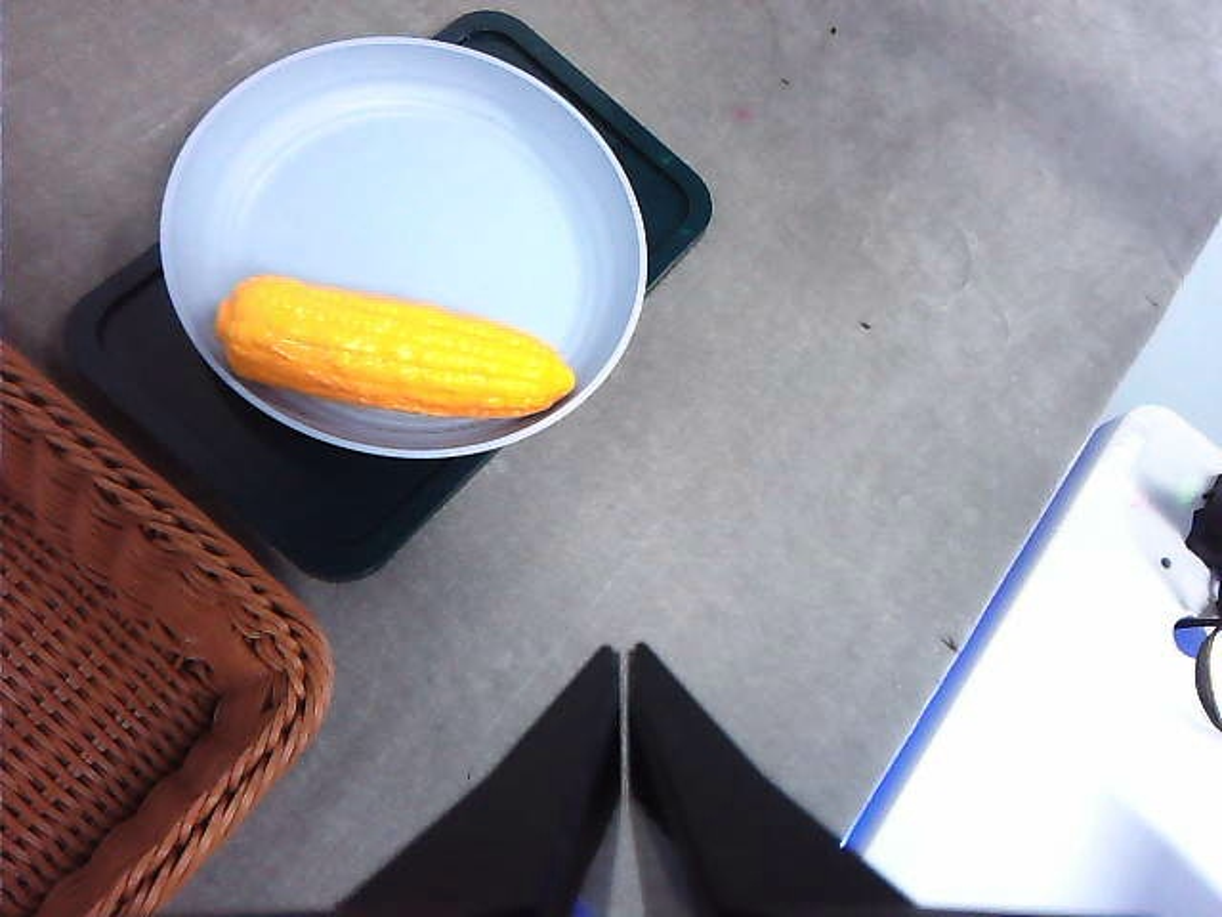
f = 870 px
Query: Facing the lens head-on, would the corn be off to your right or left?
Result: right
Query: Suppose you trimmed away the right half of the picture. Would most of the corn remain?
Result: yes
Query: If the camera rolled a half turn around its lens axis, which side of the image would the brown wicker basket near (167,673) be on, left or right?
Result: right
